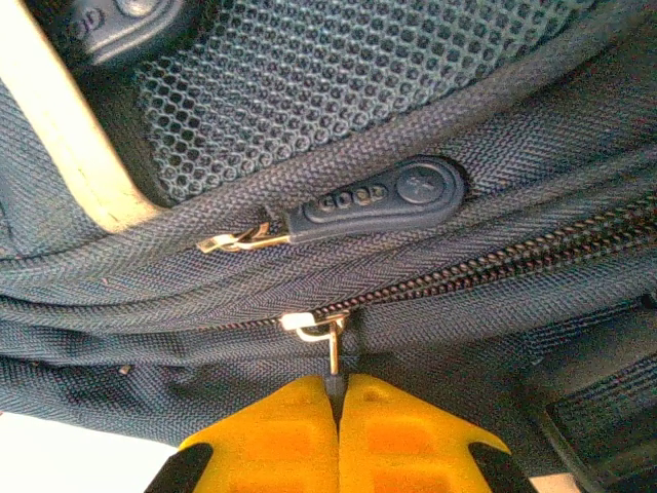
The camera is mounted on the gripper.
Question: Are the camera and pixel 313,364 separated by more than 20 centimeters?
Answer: no

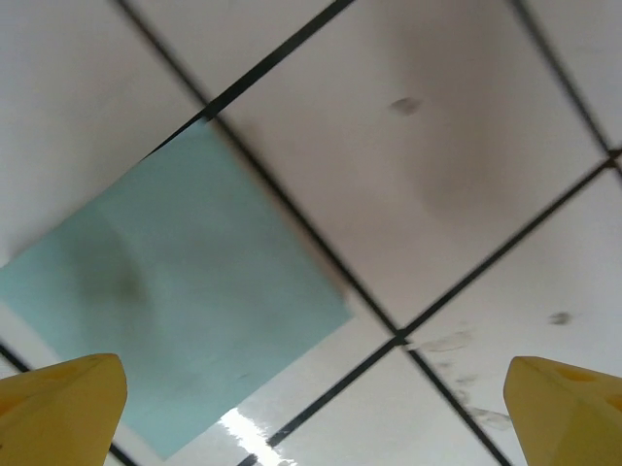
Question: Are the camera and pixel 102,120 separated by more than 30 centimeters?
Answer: no

